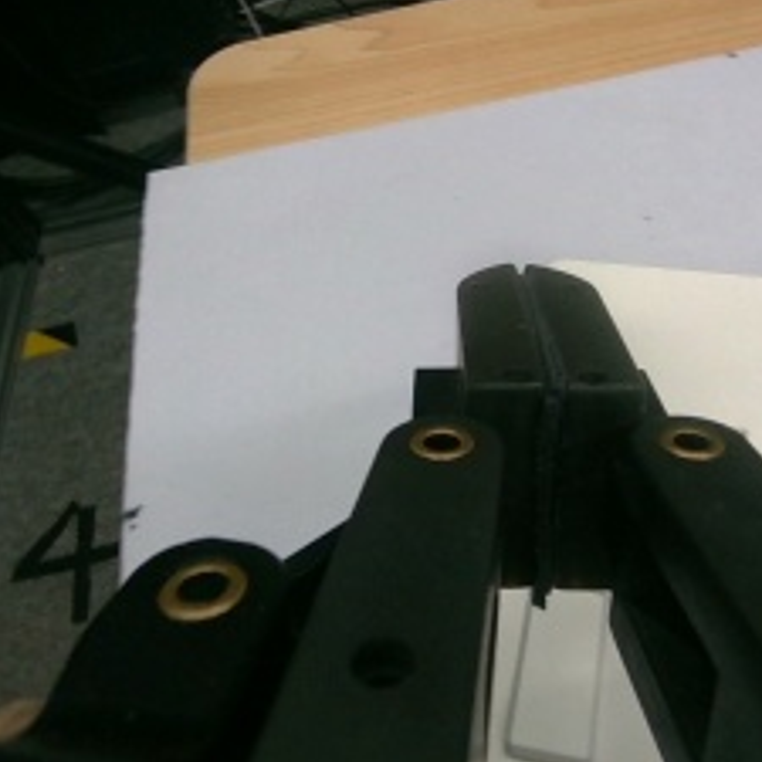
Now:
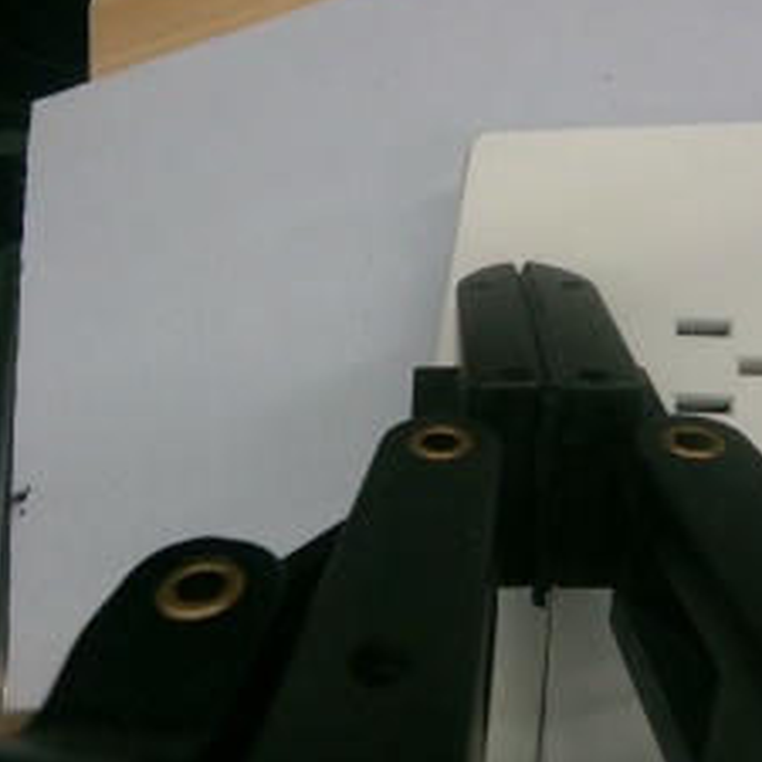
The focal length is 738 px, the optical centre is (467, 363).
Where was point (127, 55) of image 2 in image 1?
[224, 137]
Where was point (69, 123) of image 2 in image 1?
[182, 196]
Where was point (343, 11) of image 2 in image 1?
[426, 130]
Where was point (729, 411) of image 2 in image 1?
hidden
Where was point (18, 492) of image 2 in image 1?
[130, 509]
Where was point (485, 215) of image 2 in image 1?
hidden
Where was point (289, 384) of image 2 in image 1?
[372, 442]
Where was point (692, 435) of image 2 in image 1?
on the gripper
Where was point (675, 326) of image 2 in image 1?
hidden
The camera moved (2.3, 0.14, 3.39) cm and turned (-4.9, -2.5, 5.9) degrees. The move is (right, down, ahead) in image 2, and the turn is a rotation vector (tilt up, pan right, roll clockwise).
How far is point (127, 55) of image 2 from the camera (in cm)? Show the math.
In image 1: (224, 137)
Lens distortion: small
Without the rotation = (224, 137) rotated by (4.9, 2.5, -5.9) degrees = (227, 95)
Parallax in x = 227 - 127 = 100 px
Pixels from centre = 227 - 467 = -240 px
Depth = (focal length · move right - pixels from centre · move ahead) / parallax = (738 · 2.3 - (-240) · 3.39) / 100 = (1697.4 - (-813.6)) / 100 = 2511 / 100 = 25.1 cm
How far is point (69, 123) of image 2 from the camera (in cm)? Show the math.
In image 1: (182, 196)
Lens distortion: small
Without the rotation = (182, 196) rotated by (4.9, 2.5, -5.9) degrees = (194, 161)
Parallax in x = 194 - 69 = 125 px
Pixels from centre = 194 - 467 = -273 px
Depth = (focal length · move right - pixels from centre · move ahead) / parallax = (738 · 2.3 - (-273) · 3.39) / 125 = (1697.4 - (-925.47)) / 125 = 2622.87 / 125 = 21.0 cm
